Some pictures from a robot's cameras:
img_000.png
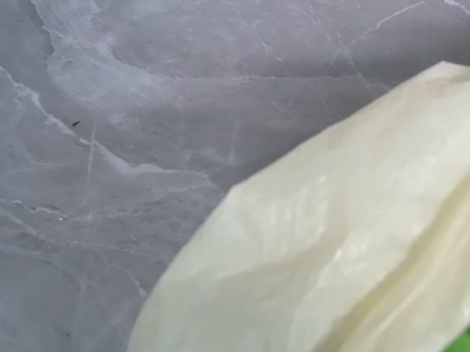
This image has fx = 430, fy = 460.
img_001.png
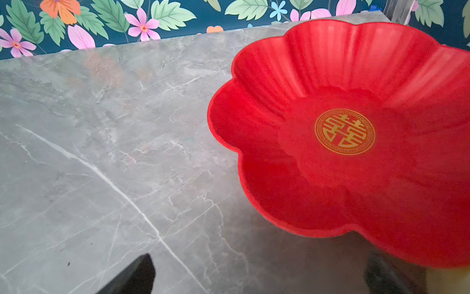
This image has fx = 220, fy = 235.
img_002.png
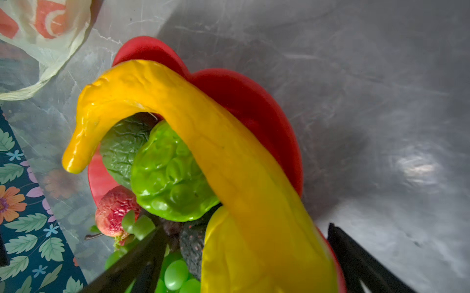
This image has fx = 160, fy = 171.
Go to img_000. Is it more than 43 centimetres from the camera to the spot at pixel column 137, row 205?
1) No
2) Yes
1)
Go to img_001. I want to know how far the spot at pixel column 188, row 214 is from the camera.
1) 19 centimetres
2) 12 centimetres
1)
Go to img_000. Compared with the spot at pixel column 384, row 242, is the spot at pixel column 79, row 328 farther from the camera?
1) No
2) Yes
2)
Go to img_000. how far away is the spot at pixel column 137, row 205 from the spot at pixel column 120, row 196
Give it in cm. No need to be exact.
1 centimetre
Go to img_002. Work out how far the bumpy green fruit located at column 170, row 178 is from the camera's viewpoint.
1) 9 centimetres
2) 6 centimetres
1)
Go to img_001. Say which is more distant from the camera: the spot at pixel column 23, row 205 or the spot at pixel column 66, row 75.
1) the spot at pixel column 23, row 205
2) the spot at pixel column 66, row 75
2)
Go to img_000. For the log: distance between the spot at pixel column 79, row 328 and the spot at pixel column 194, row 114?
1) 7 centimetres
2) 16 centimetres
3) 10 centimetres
3)
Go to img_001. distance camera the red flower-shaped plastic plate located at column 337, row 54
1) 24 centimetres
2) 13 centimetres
1)
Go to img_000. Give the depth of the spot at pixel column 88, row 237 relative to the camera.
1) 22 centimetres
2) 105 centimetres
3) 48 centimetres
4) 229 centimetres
1)
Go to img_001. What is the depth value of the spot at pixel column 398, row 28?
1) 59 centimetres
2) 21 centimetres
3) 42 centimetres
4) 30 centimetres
2)
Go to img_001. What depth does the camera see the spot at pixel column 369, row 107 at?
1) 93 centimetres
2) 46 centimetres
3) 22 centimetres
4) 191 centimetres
3)
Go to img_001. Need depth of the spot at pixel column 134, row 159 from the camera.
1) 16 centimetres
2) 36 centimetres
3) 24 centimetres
3)
